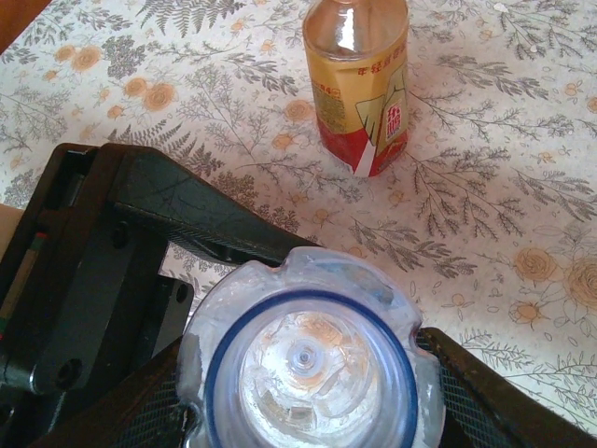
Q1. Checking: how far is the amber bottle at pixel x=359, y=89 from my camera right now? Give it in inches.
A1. 9.1 in.

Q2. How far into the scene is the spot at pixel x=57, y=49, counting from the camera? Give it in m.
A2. 0.499 m.

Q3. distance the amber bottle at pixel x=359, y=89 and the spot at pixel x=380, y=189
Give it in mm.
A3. 117 mm.

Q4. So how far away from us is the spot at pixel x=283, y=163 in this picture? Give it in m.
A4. 0.359 m.

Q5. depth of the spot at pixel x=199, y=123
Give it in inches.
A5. 15.7 in.

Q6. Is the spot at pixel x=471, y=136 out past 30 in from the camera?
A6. No.

